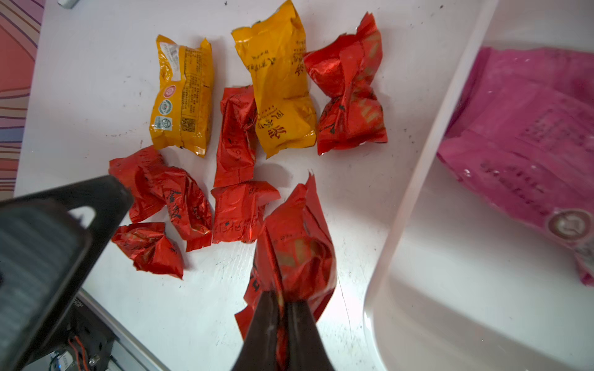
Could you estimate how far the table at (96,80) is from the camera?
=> Somewhere near 0.311 metres.
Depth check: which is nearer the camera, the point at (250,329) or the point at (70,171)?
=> the point at (250,329)
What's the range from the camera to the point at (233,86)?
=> About 0.229 metres from the camera.
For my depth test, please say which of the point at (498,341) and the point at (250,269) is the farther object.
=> The point at (250,269) is deeper.
